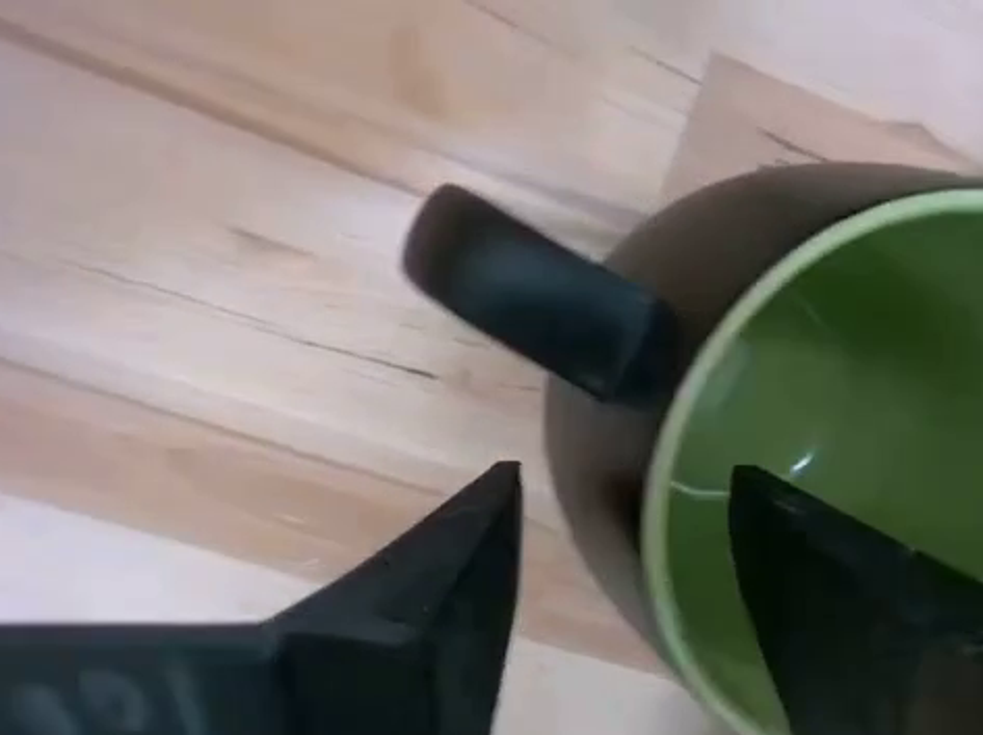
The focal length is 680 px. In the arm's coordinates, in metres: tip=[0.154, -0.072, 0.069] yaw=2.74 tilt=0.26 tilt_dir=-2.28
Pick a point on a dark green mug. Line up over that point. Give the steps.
Dark green mug: pixel (890, 418)
Where the gripper would land: (632, 490)
Error right in the image ~ 0.072 m
Error up in the image ~ 0.002 m
Image right, in the arm's axes = (cos(yaw), sin(yaw)) = (cos(2.74), sin(2.74)) = (-0.920, 0.391)
Image up, in the arm's axes = (-sin(yaw), cos(yaw)) = (-0.391, -0.920)
Move = error right * image right + error up * image up = 0.072 * (-0.920, 0.391) + 0.002 * (-0.391, -0.920) = (-0.067, 0.026) m
Goal = tip + move = (0.154, -0.072) + (-0.067, 0.026) = (0.087, -0.046) m
Length of the move = sqrt((-0.067)**2 + 0.026**2) = 0.072 m
Lined up before moving (within 0.02 m)? 0.072 >= 0.02, so no
